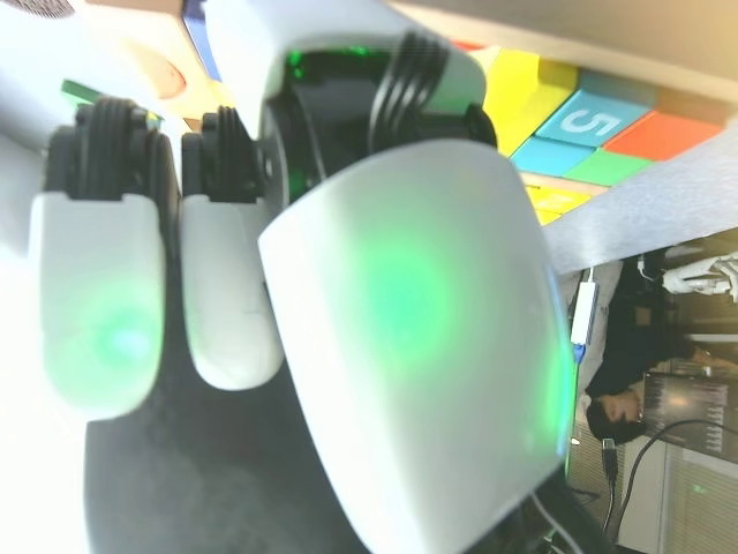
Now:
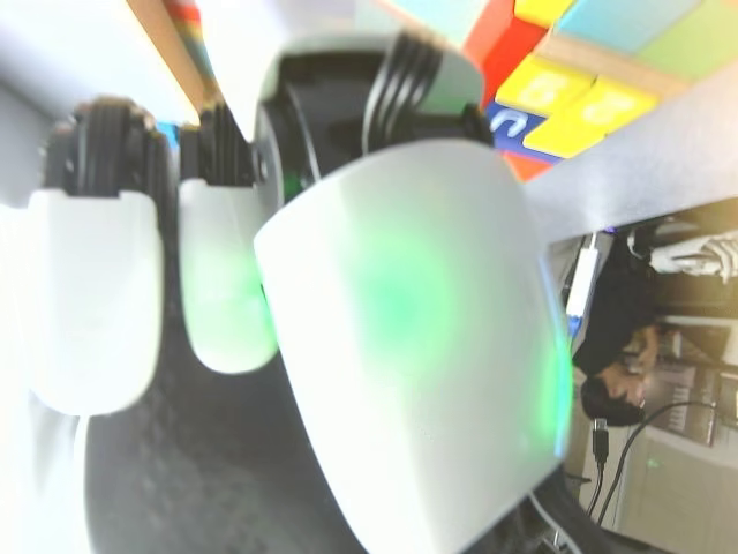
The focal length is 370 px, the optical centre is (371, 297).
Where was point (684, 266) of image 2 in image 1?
[696, 286]
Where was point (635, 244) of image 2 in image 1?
[646, 267]
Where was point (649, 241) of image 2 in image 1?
[660, 264]
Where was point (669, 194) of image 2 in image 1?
[645, 237]
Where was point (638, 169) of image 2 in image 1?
[610, 221]
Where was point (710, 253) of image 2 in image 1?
[719, 273]
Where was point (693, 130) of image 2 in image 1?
[645, 195]
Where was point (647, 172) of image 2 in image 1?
[619, 223]
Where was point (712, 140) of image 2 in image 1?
[663, 200]
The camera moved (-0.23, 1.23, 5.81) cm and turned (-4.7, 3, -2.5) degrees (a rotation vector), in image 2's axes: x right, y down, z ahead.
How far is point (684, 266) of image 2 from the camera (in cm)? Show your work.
Match in image 1: (696, 286)
Lens distortion: too large to triangulate
Depth ≈ 98.0 cm
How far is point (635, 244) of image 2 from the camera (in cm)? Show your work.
Match in image 1: (646, 267)
Lens distortion: too large to triangulate
Depth ≈ 106.2 cm
